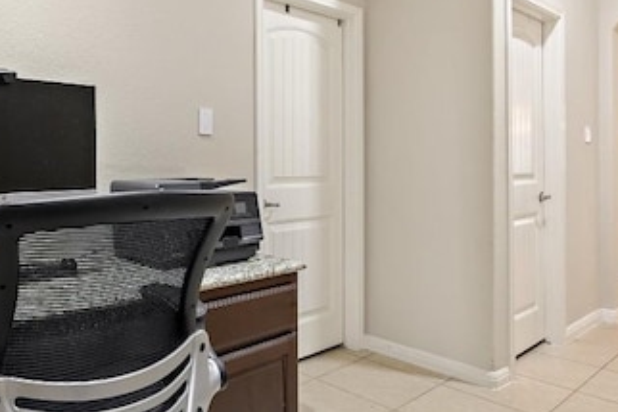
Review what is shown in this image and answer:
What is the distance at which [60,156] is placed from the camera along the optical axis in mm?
1706

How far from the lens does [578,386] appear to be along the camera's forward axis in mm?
3301

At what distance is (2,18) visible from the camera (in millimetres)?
1761

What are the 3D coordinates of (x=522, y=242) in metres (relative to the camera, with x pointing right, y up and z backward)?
(1.23, -0.20, -3.70)

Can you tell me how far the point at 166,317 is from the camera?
1190 millimetres

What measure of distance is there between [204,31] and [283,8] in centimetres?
71

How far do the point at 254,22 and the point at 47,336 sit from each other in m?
2.16

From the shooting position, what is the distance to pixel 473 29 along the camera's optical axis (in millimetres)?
3127

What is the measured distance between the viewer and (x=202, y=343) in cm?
126

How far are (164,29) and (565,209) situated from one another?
2930 millimetres

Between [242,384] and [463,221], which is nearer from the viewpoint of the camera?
[242,384]

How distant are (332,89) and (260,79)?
75 cm

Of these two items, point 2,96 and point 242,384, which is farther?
point 242,384

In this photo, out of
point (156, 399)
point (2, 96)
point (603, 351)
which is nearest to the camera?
point (156, 399)

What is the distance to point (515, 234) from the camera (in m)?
3.59

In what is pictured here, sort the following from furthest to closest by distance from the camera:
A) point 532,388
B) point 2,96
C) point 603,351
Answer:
point 603,351
point 532,388
point 2,96

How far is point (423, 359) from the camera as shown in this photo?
3.40 metres

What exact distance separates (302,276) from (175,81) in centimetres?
145

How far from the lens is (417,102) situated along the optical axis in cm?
335

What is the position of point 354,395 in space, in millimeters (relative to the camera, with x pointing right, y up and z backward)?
(189, -947, -2926)

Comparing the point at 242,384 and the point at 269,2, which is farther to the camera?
the point at 269,2

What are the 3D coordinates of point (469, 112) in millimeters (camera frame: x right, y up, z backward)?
(817, 518, -3172)

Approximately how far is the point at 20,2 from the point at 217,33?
0.99m
